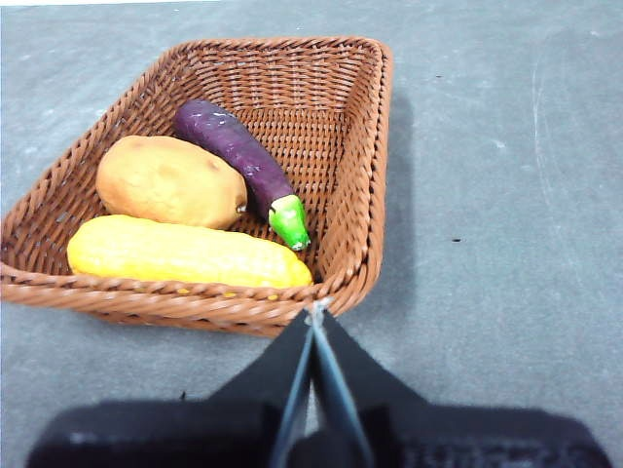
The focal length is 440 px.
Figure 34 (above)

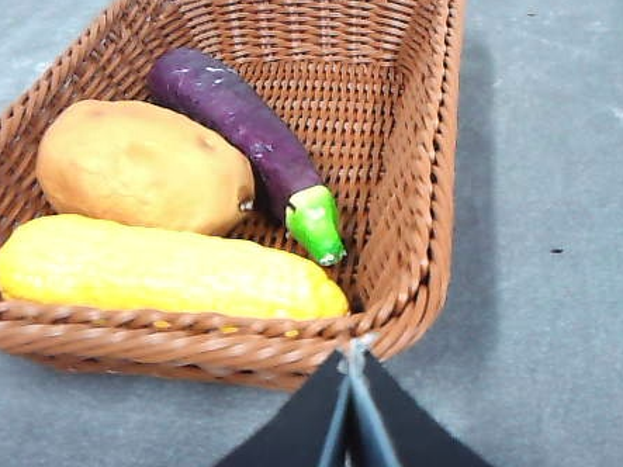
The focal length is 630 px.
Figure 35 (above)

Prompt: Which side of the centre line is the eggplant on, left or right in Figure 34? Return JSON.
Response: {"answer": "left"}

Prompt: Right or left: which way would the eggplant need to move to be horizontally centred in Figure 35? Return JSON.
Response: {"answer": "right"}

